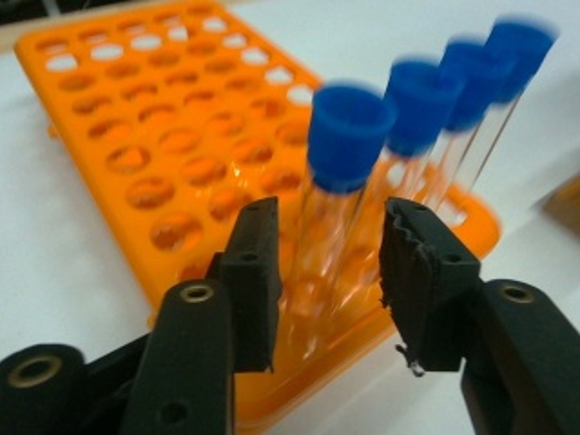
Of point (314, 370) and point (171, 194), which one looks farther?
point (171, 194)

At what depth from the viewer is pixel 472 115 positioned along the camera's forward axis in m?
0.096

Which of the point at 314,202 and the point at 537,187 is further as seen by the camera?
the point at 537,187

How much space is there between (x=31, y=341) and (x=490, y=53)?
0.189m

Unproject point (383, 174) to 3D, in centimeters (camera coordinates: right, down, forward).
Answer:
(2.1, -1.0, 8.8)

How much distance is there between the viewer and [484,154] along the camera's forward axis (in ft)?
0.819

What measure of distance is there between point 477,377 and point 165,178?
12.6cm

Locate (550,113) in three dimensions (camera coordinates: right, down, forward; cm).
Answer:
(19.2, -7.7, 28.6)

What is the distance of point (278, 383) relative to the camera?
10.8 centimetres

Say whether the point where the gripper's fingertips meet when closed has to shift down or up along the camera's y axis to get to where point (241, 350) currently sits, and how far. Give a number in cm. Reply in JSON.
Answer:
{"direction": "down", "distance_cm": 1.9}

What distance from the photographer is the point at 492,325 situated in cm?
6.3

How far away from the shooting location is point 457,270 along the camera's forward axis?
7.1 cm

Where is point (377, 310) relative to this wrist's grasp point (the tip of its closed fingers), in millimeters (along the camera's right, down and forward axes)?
(16, 22, 10)

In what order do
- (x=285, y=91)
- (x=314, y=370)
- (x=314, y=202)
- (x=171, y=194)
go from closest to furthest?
(x=314, y=202), (x=314, y=370), (x=171, y=194), (x=285, y=91)

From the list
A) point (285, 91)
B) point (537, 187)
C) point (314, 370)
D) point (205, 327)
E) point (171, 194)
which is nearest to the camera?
point (205, 327)

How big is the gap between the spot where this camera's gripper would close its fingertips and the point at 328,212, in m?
0.027

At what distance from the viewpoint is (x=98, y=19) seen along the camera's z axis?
238 millimetres

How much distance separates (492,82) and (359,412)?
0.122 metres

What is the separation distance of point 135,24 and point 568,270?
10.99 inches

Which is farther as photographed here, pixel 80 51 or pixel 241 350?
pixel 80 51

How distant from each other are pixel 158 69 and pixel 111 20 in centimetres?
6.5

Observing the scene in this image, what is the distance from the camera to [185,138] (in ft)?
0.570

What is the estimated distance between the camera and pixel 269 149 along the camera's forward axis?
0.561 ft

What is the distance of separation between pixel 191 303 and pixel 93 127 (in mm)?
136

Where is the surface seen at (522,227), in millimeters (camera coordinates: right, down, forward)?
(127, 5, 212)

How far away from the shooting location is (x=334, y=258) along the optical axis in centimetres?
10.6

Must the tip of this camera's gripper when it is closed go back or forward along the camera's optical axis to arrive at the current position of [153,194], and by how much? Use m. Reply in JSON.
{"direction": "forward", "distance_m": 0.038}
